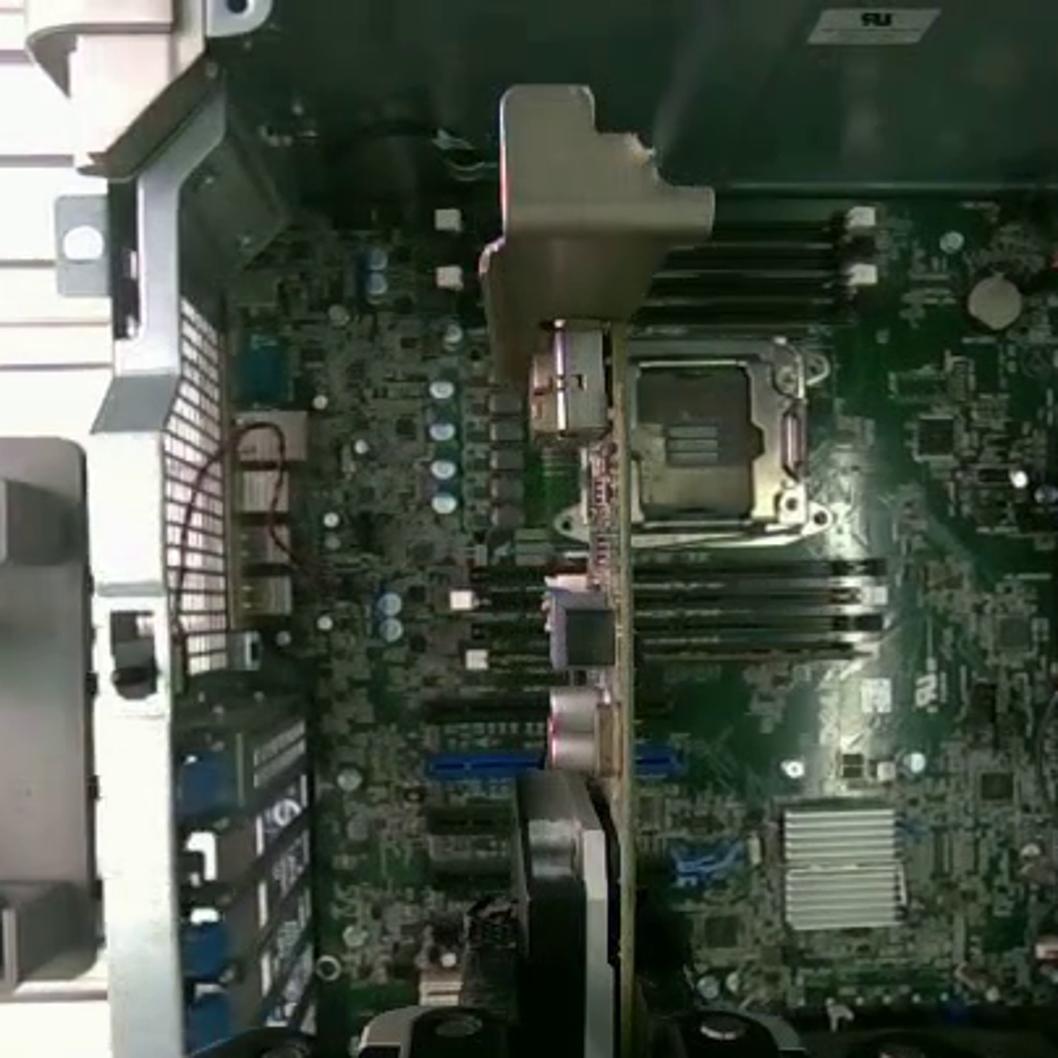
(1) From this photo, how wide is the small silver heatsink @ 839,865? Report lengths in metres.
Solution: 0.043m.
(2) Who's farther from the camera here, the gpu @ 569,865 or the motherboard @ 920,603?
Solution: The motherboard.
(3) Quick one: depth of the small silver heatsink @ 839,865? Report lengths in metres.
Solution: 0.382m.
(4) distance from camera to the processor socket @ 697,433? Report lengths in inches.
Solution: 14.9in.
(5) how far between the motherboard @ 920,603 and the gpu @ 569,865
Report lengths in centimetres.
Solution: 28.9cm.
